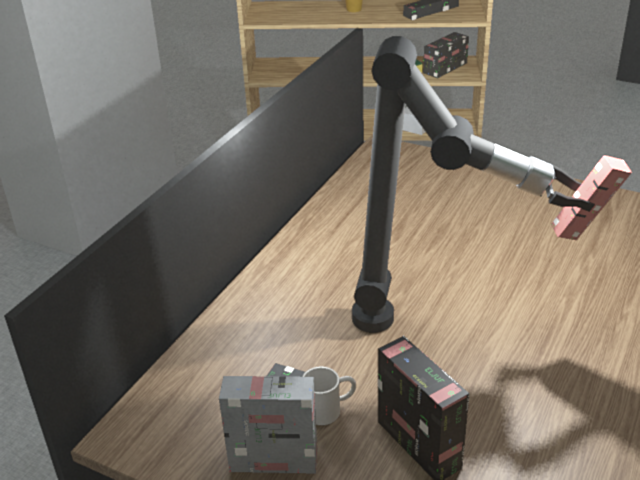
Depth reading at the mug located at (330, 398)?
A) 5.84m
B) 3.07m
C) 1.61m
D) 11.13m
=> C
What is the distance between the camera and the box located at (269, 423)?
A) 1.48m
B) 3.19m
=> A
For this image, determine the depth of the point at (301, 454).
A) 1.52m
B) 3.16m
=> A
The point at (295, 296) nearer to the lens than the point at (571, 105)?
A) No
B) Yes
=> B
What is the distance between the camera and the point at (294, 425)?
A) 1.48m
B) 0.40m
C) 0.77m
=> A
